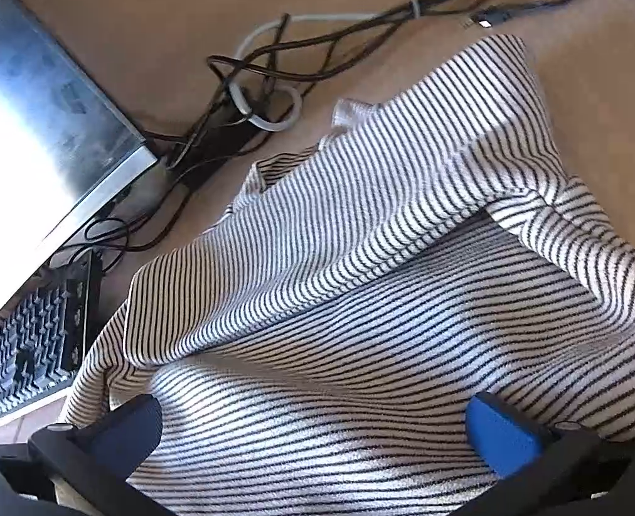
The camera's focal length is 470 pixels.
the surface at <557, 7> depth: 29.4 centimeters.
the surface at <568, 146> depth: 20.9 centimeters.
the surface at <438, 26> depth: 38.3 centimeters.
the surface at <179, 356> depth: 26.1 centimeters.
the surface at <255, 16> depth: 42.5 centimeters.
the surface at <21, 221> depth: 37.0 centimeters.
